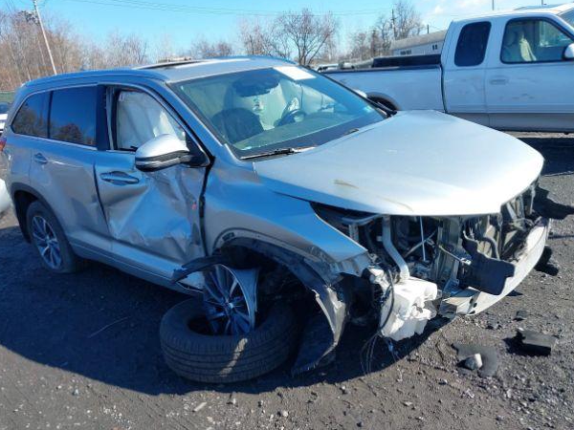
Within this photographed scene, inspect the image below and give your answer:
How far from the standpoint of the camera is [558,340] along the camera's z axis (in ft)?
10.8

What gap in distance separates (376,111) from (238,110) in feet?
4.25

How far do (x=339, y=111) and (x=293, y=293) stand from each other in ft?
5.06

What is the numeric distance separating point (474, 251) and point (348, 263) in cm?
68

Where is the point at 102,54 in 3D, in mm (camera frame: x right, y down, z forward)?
(-18010, -15669, 52022)

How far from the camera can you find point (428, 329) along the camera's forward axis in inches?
134

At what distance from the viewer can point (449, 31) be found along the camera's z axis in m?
8.41

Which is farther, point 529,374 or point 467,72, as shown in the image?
point 467,72

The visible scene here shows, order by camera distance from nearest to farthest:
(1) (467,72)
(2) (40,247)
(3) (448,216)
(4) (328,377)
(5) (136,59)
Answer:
(3) (448,216) → (4) (328,377) → (2) (40,247) → (1) (467,72) → (5) (136,59)

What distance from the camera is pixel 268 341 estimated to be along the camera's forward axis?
315 centimetres

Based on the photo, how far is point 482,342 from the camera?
11.1ft

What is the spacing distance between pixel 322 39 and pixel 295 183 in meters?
52.4

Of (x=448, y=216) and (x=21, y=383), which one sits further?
(x=21, y=383)

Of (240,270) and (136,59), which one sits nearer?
(240,270)

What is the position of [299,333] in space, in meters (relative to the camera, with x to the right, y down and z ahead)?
(0.08, 0.76, 3.41)

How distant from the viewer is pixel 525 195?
362cm

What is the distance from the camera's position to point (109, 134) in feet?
13.5

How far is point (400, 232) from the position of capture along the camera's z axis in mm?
2959

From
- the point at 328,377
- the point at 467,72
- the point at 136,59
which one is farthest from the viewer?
the point at 136,59

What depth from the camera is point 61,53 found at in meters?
51.7

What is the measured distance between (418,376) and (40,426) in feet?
7.33

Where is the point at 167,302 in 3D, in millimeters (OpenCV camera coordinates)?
(-997, 733, 4450)

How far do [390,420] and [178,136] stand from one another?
2.34 m
